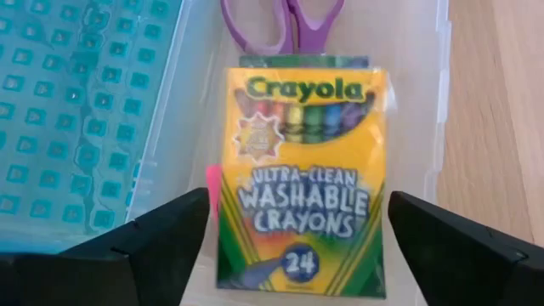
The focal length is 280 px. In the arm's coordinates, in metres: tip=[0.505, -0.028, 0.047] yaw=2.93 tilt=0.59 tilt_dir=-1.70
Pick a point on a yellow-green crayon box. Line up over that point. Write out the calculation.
Yellow-green crayon box: pixel (301, 246)
Going straight down, the gripper lands at: (299, 204)
Error right in the image ≈ 0.001 m
Error up in the image ≈ -0.017 m
Image right, in the arm's axes = (cos(yaw), sin(yaw)) = (cos(2.93), sin(2.93)) = (-0.978, 0.210)
Image up, in the arm's axes = (-sin(yaw), cos(yaw)) = (-0.210, -0.978)
Move = error right × image right + error up × image up = 0.001 × (-0.978, 0.210) + (-0.017) × (-0.210, -0.978) = (0.003, 0.017) m
Goal = tip + move = (0.505, -0.028) + (0.003, 0.017) = (0.508, -0.011) m
Length of the move = √(0.003² + 0.017²) = 0.017 m
Lined up to begin with (within 0.02 m)? 0.017 < 0.02, so yes
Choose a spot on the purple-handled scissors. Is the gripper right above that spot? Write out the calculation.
Purple-handled scissors: pixel (314, 30)
Going straight down, the gripper lands at: (299, 204)
Error right in the image ≈ 0.012 m
Error up in the image ≈ 0.104 m
Image right, in the arm's axes = (cos(yaw), sin(yaw)) = (cos(2.93), sin(2.93)) = (-0.978, 0.210)
Image up, in the arm's axes = (-sin(yaw), cos(yaw)) = (-0.210, -0.978)
Move = error right × image right + error up × image up = 0.012 × (-0.978, 0.210) + 0.104 × (-0.210, -0.978) = (-0.034, -0.099) m
Goal = tip + move = (0.505, -0.028) + (-0.034, -0.099) = (0.471, -0.127) m
Length of the move = √((-0.034)² + (-0.099)²) = 0.105 m
Lined up (within 0.02 m)? 0.105 ≥ 0.02, so no
